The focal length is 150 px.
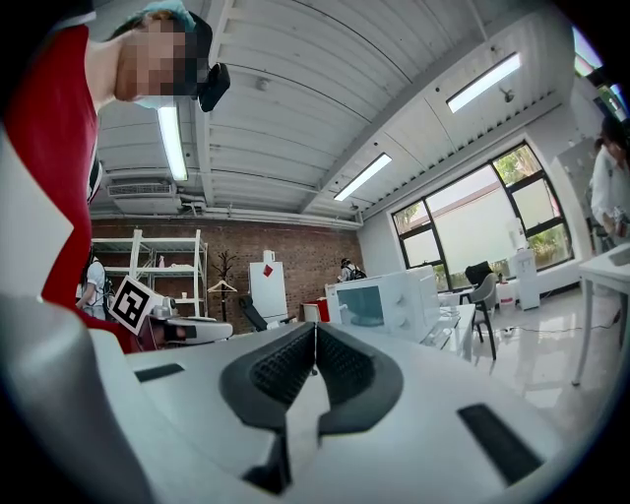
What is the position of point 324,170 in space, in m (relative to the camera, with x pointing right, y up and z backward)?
(0.133, 1.317, -2.322)

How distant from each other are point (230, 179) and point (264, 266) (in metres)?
1.542

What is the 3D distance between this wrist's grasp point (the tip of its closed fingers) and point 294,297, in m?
2.918

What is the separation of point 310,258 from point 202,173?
252.5 cm

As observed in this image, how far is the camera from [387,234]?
3.414 m

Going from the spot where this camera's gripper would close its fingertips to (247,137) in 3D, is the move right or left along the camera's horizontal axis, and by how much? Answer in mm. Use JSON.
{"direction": "left", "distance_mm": 855}

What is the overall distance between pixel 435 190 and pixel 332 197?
227.9 centimetres

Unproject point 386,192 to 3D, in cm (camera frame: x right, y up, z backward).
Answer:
(161.1, 131.6, -313.3)

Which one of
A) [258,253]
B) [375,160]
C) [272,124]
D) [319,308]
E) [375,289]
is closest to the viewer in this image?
[375,289]

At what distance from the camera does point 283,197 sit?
2.871m

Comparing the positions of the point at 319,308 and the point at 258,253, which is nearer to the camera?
the point at 319,308

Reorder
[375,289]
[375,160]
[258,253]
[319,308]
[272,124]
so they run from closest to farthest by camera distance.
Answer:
[375,289] < [272,124] < [375,160] < [319,308] < [258,253]

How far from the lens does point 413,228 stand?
3.049 meters

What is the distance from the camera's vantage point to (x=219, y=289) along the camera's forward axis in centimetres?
202.7

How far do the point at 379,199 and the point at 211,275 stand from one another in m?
3.917

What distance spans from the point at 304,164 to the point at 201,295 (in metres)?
2.722

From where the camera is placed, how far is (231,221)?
105.98 inches

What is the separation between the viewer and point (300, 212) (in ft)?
10.649

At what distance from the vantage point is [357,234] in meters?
4.232

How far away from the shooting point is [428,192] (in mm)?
2679

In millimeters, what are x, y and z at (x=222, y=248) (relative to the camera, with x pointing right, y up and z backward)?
(-1710, 18, -2476)

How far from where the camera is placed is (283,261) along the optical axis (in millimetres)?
2997

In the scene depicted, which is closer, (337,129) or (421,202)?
(337,129)

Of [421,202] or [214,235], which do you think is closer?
[214,235]

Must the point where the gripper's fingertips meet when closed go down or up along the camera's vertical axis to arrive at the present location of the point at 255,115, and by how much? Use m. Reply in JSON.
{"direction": "up", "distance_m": 1.557}

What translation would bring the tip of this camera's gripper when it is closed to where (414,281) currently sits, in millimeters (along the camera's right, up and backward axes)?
(326, -49, -320)

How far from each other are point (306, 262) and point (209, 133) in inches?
109.15
